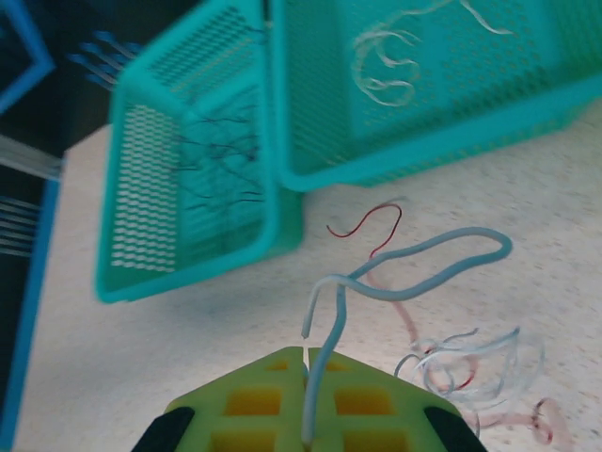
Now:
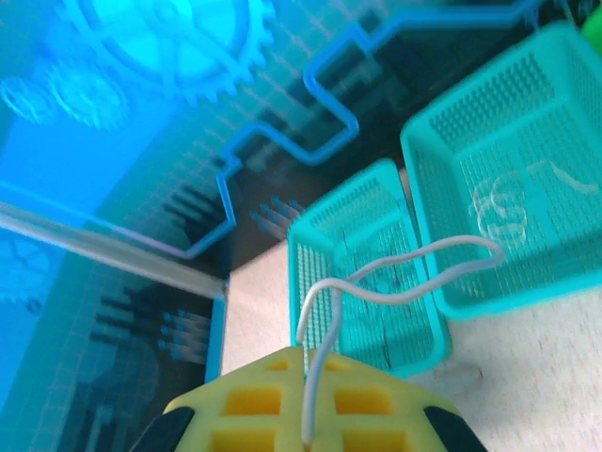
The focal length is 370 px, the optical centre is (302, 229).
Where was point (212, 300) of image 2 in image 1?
[42, 183]
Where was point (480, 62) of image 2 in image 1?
out of view
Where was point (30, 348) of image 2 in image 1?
out of view
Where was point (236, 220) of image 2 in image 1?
[55, 63]
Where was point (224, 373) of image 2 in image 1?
[50, 270]
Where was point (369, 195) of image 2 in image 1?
[227, 34]
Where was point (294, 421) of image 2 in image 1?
on the gripper
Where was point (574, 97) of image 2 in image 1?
out of view
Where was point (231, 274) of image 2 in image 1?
[68, 151]
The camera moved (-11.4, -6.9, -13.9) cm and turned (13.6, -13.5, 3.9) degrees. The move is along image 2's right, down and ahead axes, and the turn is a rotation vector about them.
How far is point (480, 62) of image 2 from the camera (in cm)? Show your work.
Match in image 1: out of view, so can't triangulate
Estimated depth ≈ 55.6 cm
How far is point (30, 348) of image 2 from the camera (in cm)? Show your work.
Match in image 1: out of view, so can't triangulate
Estimated depth ≈ 73.7 cm
